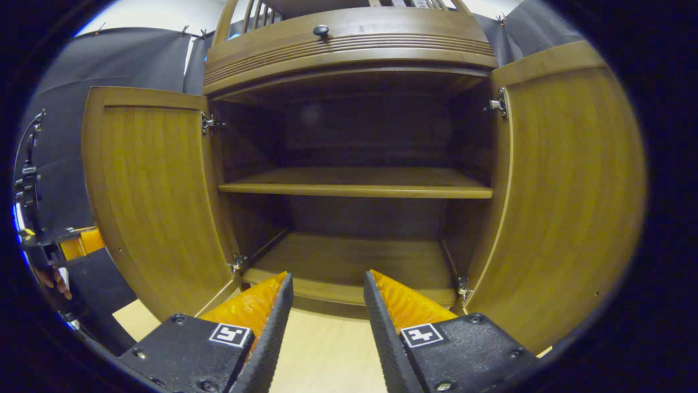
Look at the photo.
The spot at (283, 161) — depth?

68.1 cm.

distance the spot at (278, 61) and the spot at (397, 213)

60.2 cm.

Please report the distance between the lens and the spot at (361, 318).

47.6 cm.

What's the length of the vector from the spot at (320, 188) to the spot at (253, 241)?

34.8 cm.

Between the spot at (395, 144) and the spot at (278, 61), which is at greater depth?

The spot at (395, 144).

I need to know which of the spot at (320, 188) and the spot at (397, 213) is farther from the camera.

The spot at (397, 213).

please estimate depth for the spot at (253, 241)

56.3 cm.

